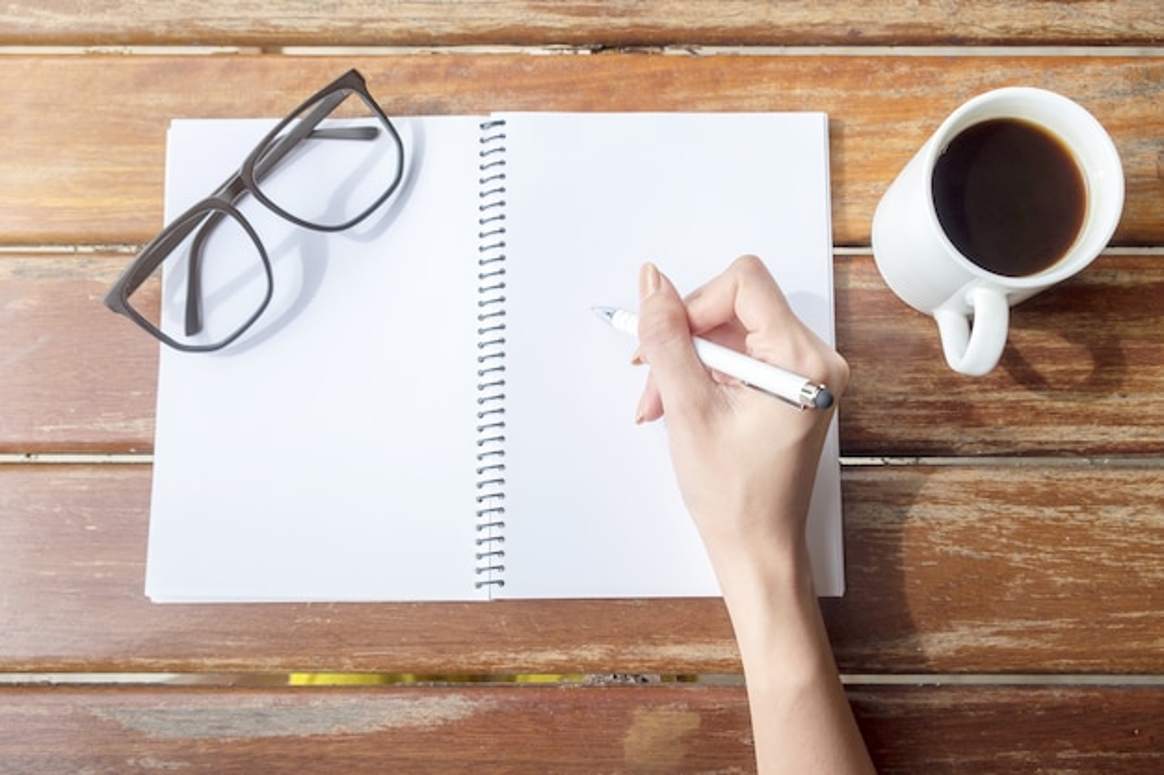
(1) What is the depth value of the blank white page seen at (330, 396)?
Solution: 62.8 centimeters from the camera.
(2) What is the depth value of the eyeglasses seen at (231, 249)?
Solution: 63.9 centimeters from the camera.
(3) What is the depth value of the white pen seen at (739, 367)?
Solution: 56.8 centimeters from the camera.
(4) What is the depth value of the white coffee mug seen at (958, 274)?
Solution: 56.5 centimeters from the camera.
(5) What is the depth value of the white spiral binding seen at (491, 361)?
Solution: 62.6 centimeters from the camera.
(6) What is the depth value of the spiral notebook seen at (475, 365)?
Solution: 62.7 centimeters from the camera.
